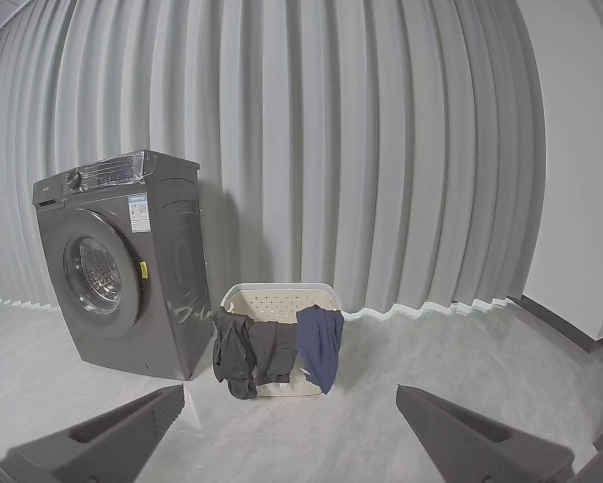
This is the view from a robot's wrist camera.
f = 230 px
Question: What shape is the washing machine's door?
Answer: The washing machine's door is round.

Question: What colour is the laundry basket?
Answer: Cream or off-white

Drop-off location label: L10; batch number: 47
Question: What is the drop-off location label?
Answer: L10

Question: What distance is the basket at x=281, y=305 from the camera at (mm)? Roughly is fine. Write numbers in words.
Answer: eight hundred eighty-seven millimetres

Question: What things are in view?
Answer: Washing machine, basket, clothes, curtain, gripper jaws

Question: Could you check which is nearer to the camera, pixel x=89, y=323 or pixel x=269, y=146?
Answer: pixel x=89, y=323

